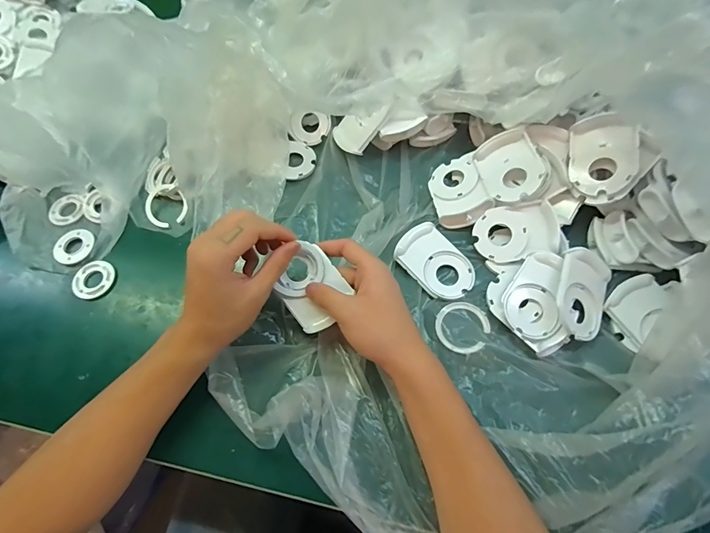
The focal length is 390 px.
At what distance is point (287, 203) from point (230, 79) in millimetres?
140

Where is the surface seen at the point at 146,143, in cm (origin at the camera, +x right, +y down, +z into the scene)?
(-26.1, -15.3, 48.5)

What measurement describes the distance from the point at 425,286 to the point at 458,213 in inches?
3.46

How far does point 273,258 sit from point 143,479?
995 millimetres

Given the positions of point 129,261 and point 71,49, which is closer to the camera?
point 71,49

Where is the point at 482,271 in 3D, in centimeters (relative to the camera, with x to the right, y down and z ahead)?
(13.2, 0.5, 40.4)

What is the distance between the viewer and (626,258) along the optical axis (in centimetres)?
38.2

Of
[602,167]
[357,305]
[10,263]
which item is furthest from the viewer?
[10,263]

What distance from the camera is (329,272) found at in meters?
0.357

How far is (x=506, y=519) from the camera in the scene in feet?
0.842

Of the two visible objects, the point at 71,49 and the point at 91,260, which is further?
the point at 91,260

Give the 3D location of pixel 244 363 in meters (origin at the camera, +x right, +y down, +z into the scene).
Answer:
(-0.103, 0.090, 0.362)

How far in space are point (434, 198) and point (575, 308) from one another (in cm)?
18.3

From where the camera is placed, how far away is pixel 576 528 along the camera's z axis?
297mm

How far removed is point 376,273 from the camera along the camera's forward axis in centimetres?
33.0

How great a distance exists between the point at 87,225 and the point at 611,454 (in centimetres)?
55.5

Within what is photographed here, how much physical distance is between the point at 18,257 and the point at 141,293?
6.28 inches

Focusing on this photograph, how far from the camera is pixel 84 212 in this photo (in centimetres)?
46.0

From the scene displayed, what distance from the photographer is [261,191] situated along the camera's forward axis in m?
0.433

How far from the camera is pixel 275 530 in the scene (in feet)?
1.566

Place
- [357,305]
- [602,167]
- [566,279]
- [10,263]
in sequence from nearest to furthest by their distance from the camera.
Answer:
1. [357,305]
2. [566,279]
3. [602,167]
4. [10,263]

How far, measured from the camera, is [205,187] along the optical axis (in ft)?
1.369
